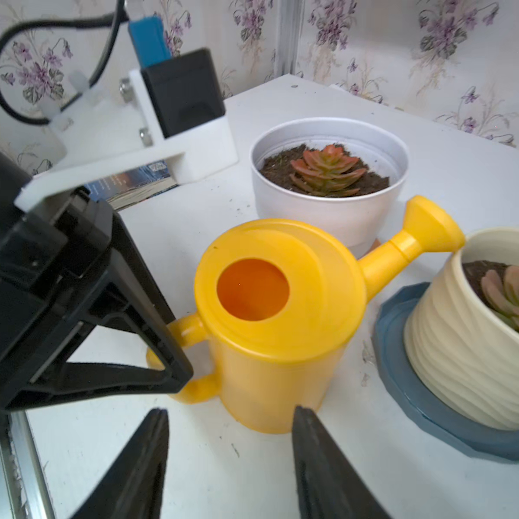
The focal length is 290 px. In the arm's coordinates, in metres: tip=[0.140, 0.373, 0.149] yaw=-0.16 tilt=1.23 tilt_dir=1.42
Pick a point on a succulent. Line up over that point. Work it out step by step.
Succulent: at (321, 177)
Going straight down, the gripper lands at: (232, 493)
Error right in the picture ≈ 0.080 m
Error up in the picture ≈ 0.191 m
Picture right, in the arm's axes = (cos(yaw), sin(yaw)) = (cos(-0.16), sin(-0.16)) = (0.987, -0.159)
Picture up, in the arm's axes = (-sin(yaw), cos(yaw)) = (0.159, 0.987)
Move = error right · picture right + error up · picture up = 0.080 · (0.987, -0.159) + 0.191 · (0.159, 0.987) = (0.109, 0.176) m
Target = tip + move = (0.140, 0.373) + (0.109, 0.176) = (0.249, 0.549) m
Length of the move = √(0.109² + 0.176²) = 0.207 m
Lined up already (within 0.02 m)? 0.207 ≥ 0.02, so no
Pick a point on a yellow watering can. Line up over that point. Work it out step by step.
Yellow watering can: at (284, 289)
Going straight down, the gripper lands at: (232, 493)
Error right in the picture ≈ 0.032 m
Error up in the picture ≈ 0.073 m
Picture right, in the arm's axes = (cos(yaw), sin(yaw)) = (cos(-0.16), sin(-0.16)) = (0.987, -0.159)
Picture up, in the arm's axes = (-sin(yaw), cos(yaw)) = (0.159, 0.987)
Move = error right · picture right + error up · picture up = 0.032 · (0.987, -0.159) + 0.073 · (0.159, 0.987) = (0.043, 0.067) m
Target = tip + move = (0.140, 0.373) + (0.043, 0.067) = (0.183, 0.440) m
Length of the move = √(0.043² + 0.067²) = 0.080 m
Lined up already (within 0.02 m)? 0.080 ≥ 0.02, so no
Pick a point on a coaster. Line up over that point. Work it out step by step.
Coaster: at (483, 442)
Going straight down, the gripper lands at: (232, 493)
Error right in the picture ≈ 0.177 m
Error up in the picture ≈ 0.027 m
Picture right, in the arm's axes = (cos(yaw), sin(yaw)) = (cos(-0.16), sin(-0.16)) = (0.987, -0.159)
Picture up, in the arm's axes = (-sin(yaw), cos(yaw)) = (0.159, 0.987)
Move = error right · picture right + error up · picture up = 0.177 · (0.987, -0.159) + 0.027 · (0.159, 0.987) = (0.179, -0.001) m
Target = tip + move = (0.140, 0.373) + (0.179, -0.001) = (0.319, 0.372) m
Length of the move = √(0.179² + (-0.001)²) = 0.179 m
Lined up already (within 0.02 m)? 0.179 ≥ 0.02, so no
